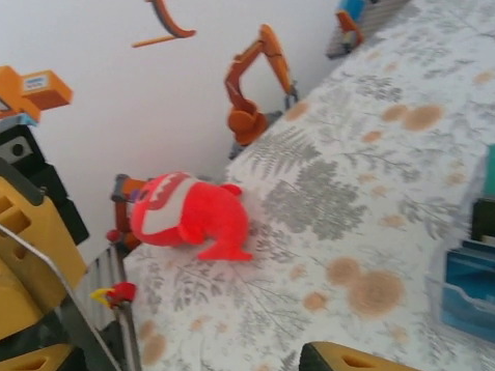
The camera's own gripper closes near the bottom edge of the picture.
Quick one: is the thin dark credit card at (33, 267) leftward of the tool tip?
Yes.
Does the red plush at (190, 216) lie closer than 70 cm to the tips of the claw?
Yes.
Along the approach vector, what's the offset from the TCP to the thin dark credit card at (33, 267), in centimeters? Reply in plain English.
In the pointing direction, the distance still to close between the jaws and the thin dark credit card at (33, 267) is 3.9 cm.
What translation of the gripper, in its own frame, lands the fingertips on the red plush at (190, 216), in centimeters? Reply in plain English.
In the end effector's frame, the offset from the fingertips to the red plush at (190, 216) is 0.1 cm to the left, 16.2 cm down and 40.1 cm forward.
